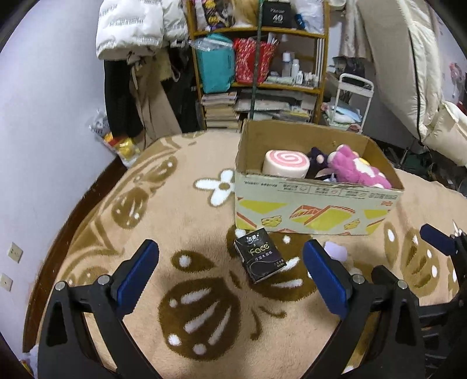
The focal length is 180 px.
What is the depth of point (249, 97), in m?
0.931
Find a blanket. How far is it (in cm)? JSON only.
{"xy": [163, 210], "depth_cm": 30.2}
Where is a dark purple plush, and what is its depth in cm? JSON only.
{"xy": [317, 157], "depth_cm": 26.6}
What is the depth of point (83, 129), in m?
0.736
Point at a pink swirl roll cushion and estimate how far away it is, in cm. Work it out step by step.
Pixel: (286, 163)
Edge pixels: (263, 160), (309, 166)
Size in pixels = √((309 - 263)² + (166 - 160)²) = 46 px
Physical size ≈ 7.7 cm
Distance from the camera = focal length · physical size / size in pixels = 180 · 7.7 / 46 = 30.1 cm
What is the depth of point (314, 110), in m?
0.906
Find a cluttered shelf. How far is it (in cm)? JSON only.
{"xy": [260, 67], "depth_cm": 74.7}
